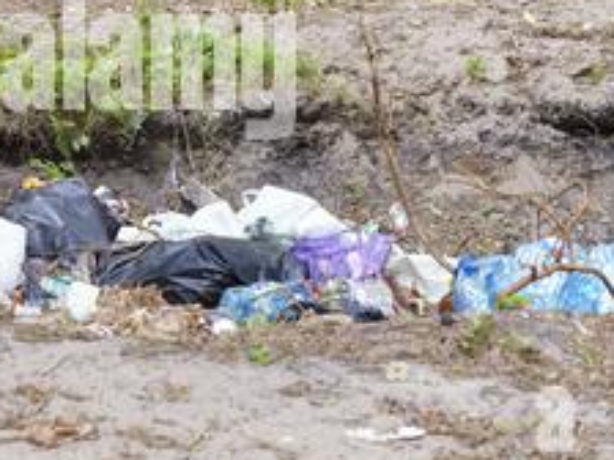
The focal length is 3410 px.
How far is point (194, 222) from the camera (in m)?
12.22
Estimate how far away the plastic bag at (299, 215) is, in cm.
1234.4
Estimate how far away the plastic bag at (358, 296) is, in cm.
1089.1
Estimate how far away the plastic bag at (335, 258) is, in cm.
1148.4
